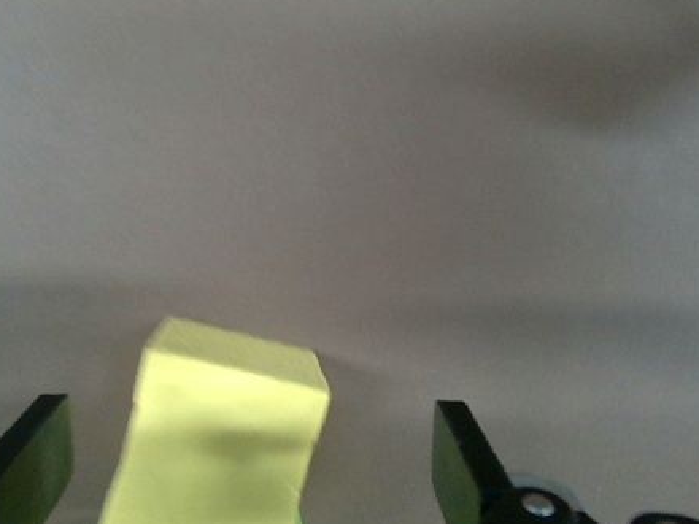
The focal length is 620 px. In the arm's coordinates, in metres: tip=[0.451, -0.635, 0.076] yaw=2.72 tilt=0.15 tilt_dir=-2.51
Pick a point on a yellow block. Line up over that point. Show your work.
Yellow block: pixel (229, 413)
Spot straight below the gripper: (253, 404)
Error right in the image ≈ -0.007 m
Error up in the image ≈ -0.003 m
Image right, in the arm's axes = (cos(yaw), sin(yaw)) = (cos(2.72), sin(2.72)) = (-0.912, 0.409)
Image up, in the arm's axes = (-sin(yaw), cos(yaw)) = (-0.409, -0.912)
Move = error right × image right + error up × image up = -0.007 × (-0.912, 0.409) + (-0.003) × (-0.409, -0.912) = (0.008, 0.000) m
Goal = tip + move = (0.451, -0.635) + (0.008, 0.000) = (0.459, -0.635) m
Length of the move = √(0.008² + 0.000²) = 0.008 m
Lined up to begin with (within 0.02 m)? 0.008 < 0.02, so yes
